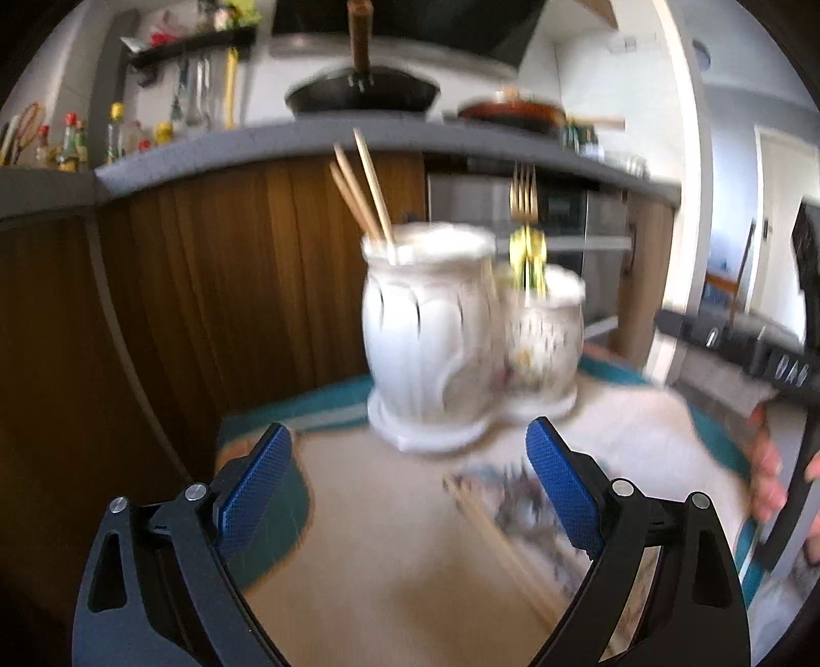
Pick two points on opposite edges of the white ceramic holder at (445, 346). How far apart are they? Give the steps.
True span: about 15.5 cm
Edges: (473, 227), (473, 442)
Span in the image = 442 - 227 = 215 px
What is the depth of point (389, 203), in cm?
41.0
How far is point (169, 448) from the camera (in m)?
0.39
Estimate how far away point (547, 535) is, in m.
0.16
